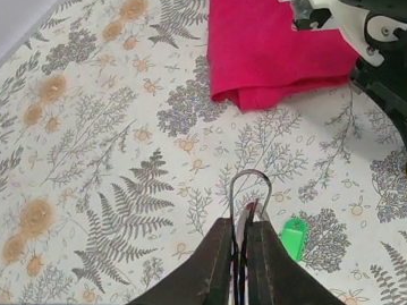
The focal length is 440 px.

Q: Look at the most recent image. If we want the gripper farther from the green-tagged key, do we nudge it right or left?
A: Left.
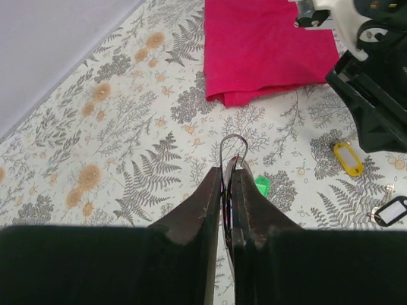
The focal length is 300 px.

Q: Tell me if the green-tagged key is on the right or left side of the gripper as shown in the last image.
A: Right.
